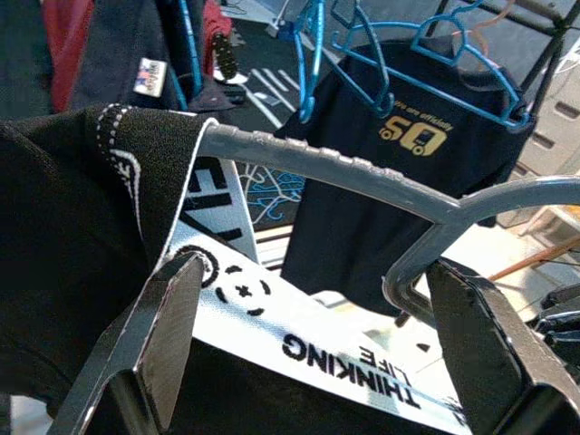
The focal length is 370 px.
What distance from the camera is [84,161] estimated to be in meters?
0.118

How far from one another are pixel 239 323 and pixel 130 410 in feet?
0.178

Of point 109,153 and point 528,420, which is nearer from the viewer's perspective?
point 528,420

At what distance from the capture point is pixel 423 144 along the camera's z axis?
696 millimetres

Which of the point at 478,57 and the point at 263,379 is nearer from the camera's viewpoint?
the point at 263,379

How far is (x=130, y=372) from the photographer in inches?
2.55

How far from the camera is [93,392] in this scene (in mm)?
63

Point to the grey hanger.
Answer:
(362,172)

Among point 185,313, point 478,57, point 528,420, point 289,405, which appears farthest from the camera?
point 478,57

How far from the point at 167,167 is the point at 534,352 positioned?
0.318 ft

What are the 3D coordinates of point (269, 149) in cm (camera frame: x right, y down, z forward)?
(-0.7, -1.9, 10.5)

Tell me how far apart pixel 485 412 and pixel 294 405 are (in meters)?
0.068

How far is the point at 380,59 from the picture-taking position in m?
0.411

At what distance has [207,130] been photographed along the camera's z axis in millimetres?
104

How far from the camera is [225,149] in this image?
0.105 meters

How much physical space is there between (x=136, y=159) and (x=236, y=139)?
1.19 inches

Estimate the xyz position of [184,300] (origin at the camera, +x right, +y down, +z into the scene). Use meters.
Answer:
(-0.027, 0.020, 0.090)

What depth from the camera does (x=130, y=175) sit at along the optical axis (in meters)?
0.109
